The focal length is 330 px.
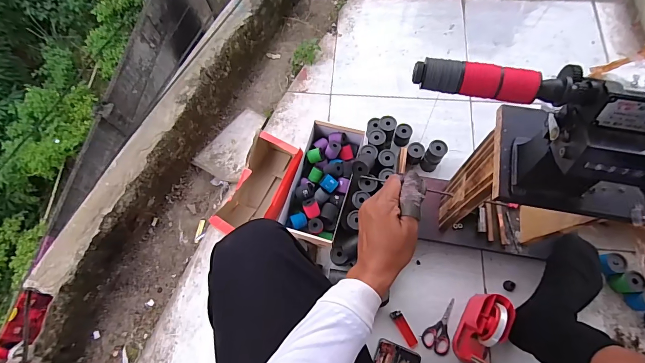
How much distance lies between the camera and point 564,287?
68.2 centimetres

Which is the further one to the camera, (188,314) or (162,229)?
(162,229)

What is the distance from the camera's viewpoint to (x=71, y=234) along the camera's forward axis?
2.430 feet

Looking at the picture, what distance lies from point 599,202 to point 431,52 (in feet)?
2.322

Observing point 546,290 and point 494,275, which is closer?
point 546,290

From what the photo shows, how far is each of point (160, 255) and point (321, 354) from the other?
66.1 centimetres

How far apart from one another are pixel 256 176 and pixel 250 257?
480 mm

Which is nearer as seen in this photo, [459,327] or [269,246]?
[269,246]

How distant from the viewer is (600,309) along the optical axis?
2.497 ft

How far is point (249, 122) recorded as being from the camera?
3.231ft

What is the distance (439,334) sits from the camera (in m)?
0.747

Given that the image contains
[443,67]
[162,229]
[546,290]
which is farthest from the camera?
[162,229]

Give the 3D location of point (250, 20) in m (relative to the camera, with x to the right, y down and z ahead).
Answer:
(-0.210, -0.474, 0.984)

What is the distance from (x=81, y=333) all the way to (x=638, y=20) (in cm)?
176.3

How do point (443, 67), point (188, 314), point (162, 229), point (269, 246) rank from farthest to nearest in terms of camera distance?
1. point (162, 229)
2. point (188, 314)
3. point (269, 246)
4. point (443, 67)

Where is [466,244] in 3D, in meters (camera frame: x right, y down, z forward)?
(0.325, 0.143, 0.757)

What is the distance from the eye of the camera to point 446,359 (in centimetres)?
72.7

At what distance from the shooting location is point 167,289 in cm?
84.0

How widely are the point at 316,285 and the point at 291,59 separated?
83.3 cm

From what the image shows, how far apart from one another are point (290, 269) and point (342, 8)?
969 mm

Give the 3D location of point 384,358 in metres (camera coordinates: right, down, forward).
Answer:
(0.131, 0.376, 0.711)

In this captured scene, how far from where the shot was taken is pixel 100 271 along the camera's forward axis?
2.582 feet

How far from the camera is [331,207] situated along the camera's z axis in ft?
2.629
